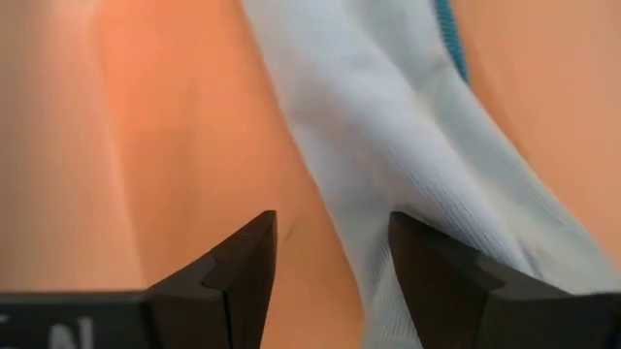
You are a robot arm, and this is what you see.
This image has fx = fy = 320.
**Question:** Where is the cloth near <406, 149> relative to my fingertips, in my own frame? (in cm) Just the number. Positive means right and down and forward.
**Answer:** (+1.8, -3.0, -0.3)

